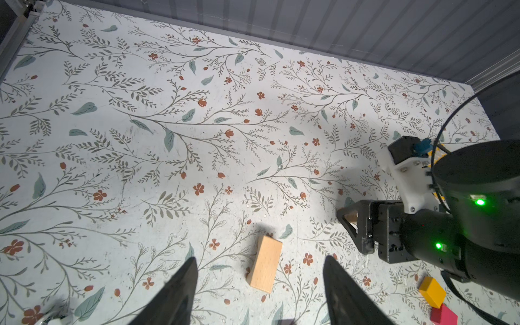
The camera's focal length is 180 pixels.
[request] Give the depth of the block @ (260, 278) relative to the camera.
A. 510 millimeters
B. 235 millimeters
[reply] B
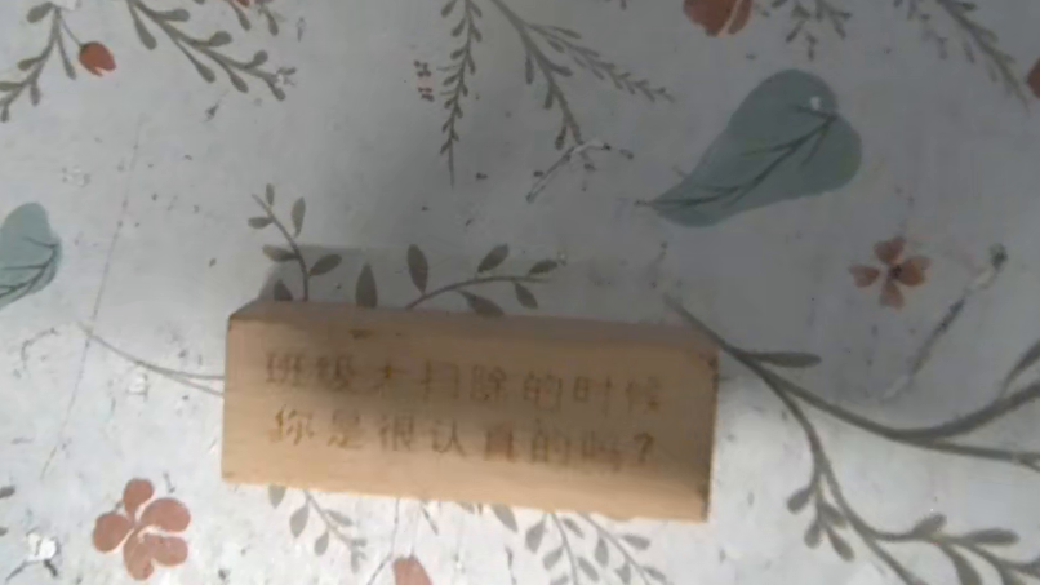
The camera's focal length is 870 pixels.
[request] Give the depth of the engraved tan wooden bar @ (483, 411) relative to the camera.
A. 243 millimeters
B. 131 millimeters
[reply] B
